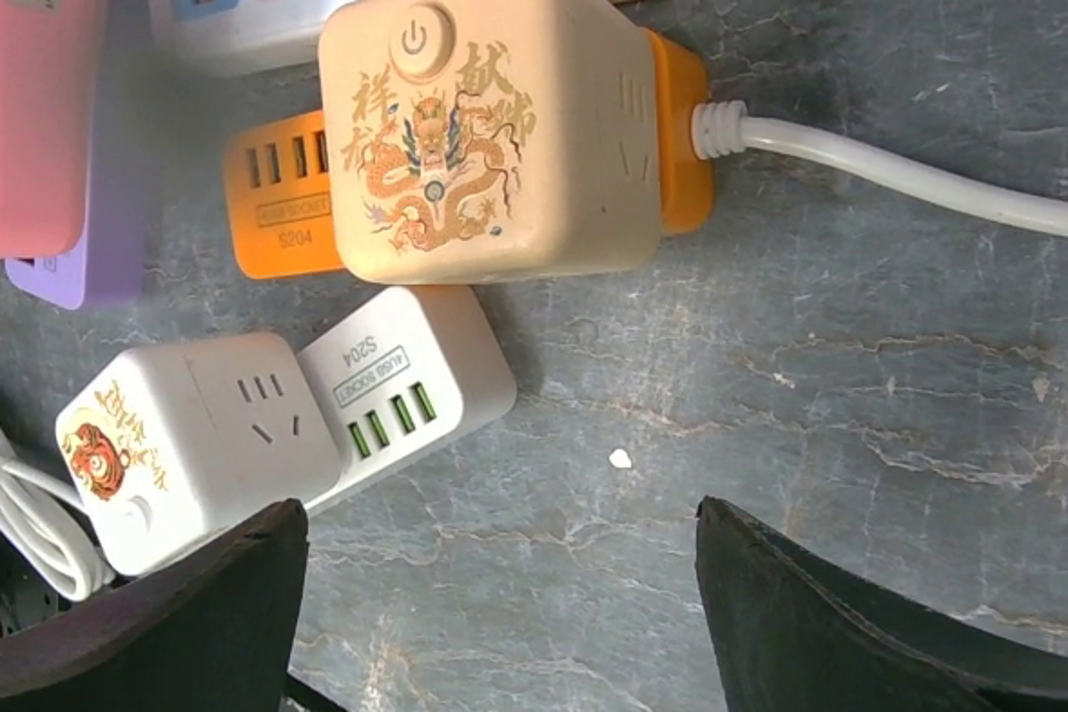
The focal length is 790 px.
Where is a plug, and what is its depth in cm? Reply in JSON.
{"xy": [193, 433], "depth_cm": 21.6}
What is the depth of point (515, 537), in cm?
27.1
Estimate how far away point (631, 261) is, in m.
0.18
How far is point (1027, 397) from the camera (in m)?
0.18
